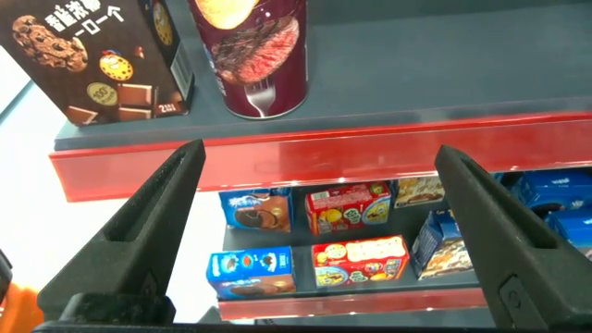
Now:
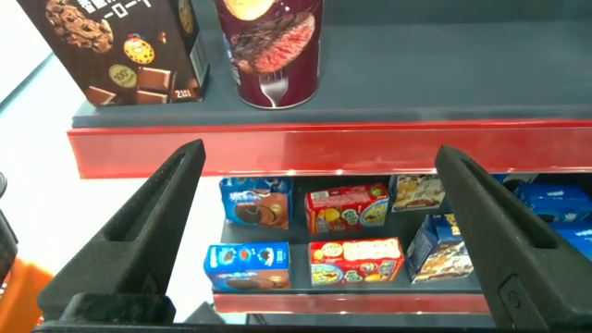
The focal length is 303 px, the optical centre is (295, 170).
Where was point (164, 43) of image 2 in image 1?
[141, 57]
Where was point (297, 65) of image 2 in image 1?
[283, 72]
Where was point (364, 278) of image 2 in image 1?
[370, 278]
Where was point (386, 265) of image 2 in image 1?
[391, 263]
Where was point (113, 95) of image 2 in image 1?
[94, 114]
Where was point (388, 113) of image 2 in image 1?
[383, 116]
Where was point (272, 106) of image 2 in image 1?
[261, 116]
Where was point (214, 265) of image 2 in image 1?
[216, 273]
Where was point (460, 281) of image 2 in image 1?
[467, 275]
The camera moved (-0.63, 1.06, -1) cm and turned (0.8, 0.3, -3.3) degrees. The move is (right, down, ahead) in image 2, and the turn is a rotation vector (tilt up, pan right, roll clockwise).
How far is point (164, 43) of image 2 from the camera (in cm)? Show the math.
In image 1: (141, 57)
Lens distortion: small
With the camera's turn undone = (141, 57) rotated by (-0.8, -0.3, 3.3) degrees = (146, 53)
Shift in x = 146 - 164 = -18 px
Pixels from centre = 146 - 295 = -149 px
Depth = (focal length * move right - pixels from centre * move ahead) / shift = (303 * (-0.63) - (-149) * (-1)) / (-18) = (-190.89 - 149) / (-18) = -339.89 / (-18) = 18.9 cm
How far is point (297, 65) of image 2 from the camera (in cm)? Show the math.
In image 1: (283, 72)
Lens distortion: small
With the camera's turn undone = (283, 72) rotated by (-0.8, -0.3, 3.3) degrees = (287, 76)
Shift in y = 76 - 65 = 11 px
Pixels from centre = 76 - 170 = -94 px
Depth = (focal length * move down - pixels from centre * move ahead) / shift = (303 * 1.06 - (-94) * (-1)) / 11 = (321.18 - 94) / 11 = 227.18 / 11 = 20.7 cm
